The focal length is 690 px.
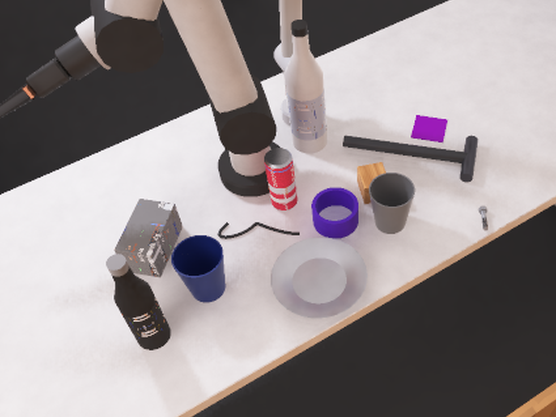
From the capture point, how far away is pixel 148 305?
1143 millimetres

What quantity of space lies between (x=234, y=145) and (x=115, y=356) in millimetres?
436

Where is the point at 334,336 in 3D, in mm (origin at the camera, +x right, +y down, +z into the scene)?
(160, 367, 1956)

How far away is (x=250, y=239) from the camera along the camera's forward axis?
1.366 meters

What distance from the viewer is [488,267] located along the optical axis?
6.710 ft

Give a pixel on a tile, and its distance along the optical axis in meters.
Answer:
(429, 128), 1.504 meters

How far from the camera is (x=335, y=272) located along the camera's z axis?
1.292m

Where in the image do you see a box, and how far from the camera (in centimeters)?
[149,237], 130.2 centimeters

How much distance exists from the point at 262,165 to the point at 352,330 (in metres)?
0.744

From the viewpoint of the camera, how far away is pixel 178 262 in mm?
1250

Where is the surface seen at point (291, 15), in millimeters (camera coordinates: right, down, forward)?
(27, -367, 1340)

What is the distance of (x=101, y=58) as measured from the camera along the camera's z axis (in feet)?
3.895

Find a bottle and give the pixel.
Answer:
(138, 305)

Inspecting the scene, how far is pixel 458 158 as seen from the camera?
4.654ft

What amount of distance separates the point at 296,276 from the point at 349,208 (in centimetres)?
18.9

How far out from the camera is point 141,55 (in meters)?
1.199

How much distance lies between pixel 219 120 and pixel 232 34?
17.4 centimetres
